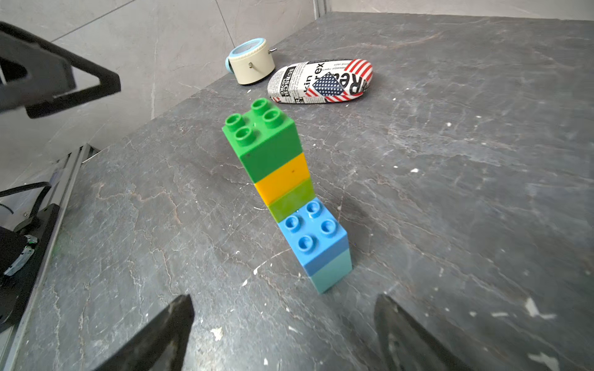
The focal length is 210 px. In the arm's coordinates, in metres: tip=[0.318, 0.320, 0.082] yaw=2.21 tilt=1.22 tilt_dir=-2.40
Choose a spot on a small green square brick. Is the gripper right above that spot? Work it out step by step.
Small green square brick: pixel (326, 277)
Spot straight below the gripper: (312, 333)
Offset right in the image ≈ 0.015 m
Offset up in the image ≈ 0.026 m
Image right, in the arm's axes = (cos(yaw), sin(yaw)) = (cos(2.21), sin(2.21)) = (-0.597, 0.803)
Image up, in the arm's axes = (-sin(yaw), cos(yaw)) = (-0.803, -0.597)
Move = offset right * image right + offset up * image up = 0.015 * (-0.597, 0.803) + 0.026 * (-0.803, -0.597) = (-0.030, -0.003) m
Target = tip + move = (0.318, 0.320) + (-0.030, -0.003) = (0.288, 0.317) m
Distance to move = sqrt((-0.030)^2 + (-0.003)^2) = 0.030 m
Lined up (within 0.02 m)? 0.030 >= 0.02, so no
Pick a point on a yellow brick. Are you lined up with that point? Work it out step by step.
Yellow brick: pixel (287, 176)
Spot straight below the gripper: (312, 333)
Offset right in the image ≈ 0.005 m (measured parallel to the ground, though from here the point appears left of the landing spot)
Offset up in the image ≈ 0.056 m
Image right, in the arm's axes = (cos(yaw), sin(yaw)) = (cos(2.21), sin(2.21)) = (-0.597, 0.803)
Image up, in the arm's axes = (-sin(yaw), cos(yaw)) = (-0.803, -0.597)
Move = offset right * image right + offset up * image up = 0.005 * (-0.597, 0.803) + 0.056 * (-0.803, -0.597) = (-0.048, -0.029) m
Target = tip + move = (0.318, 0.320) + (-0.048, -0.029) = (0.270, 0.291) m
Distance to move = sqrt((-0.048)^2 + (-0.029)^2) = 0.056 m
Lined up (within 0.02 m)? 0.056 >= 0.02, so no
